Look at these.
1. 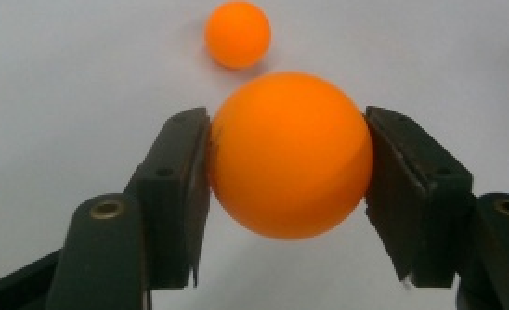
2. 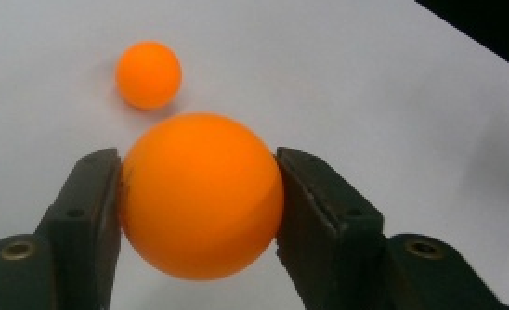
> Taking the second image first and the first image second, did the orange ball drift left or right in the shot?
Right.
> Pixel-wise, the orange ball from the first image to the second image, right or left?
Left.
